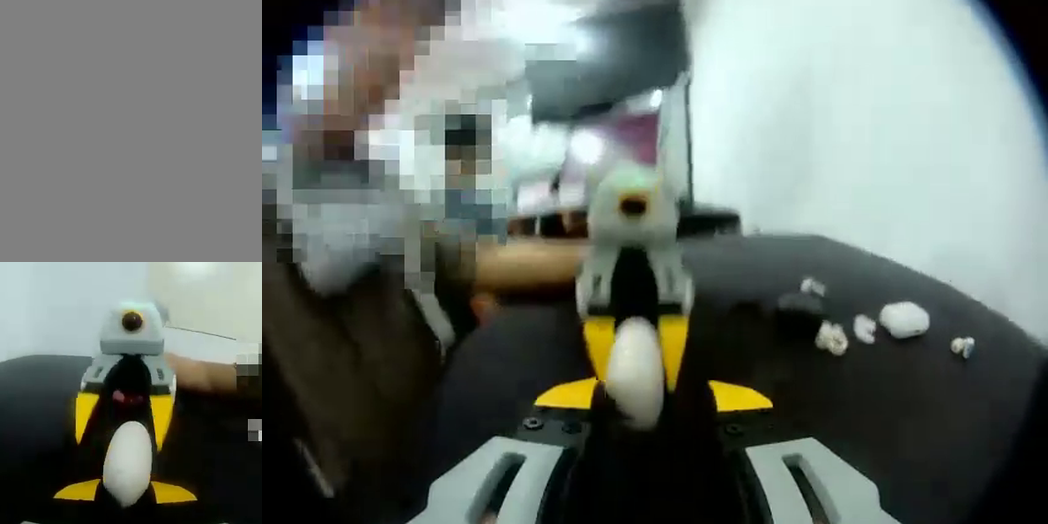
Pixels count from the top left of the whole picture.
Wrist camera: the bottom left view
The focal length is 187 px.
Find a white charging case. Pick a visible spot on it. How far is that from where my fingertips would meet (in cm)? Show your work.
Where the fingertips would meet: pixel (122, 466), depth ≈ 12.4 cm
White charging case: pixel (126, 463), depth ≈ 9.6 cm
Ahead = object depth - fingertip depth = 9.6 - 12.4 = -2.8 cm
Right of the fingertips ≈ 0.3 cm
Down from the fingertips ≈ -1.3 cm
Total distance = sqrt(ahead^2 + right^2 + down^2) = sqrt((-2.8)^2 + 0.3^2 + (-1.3)^2) = 3.1 cm
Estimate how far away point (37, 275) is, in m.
0.642
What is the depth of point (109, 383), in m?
0.185
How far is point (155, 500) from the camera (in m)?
0.081
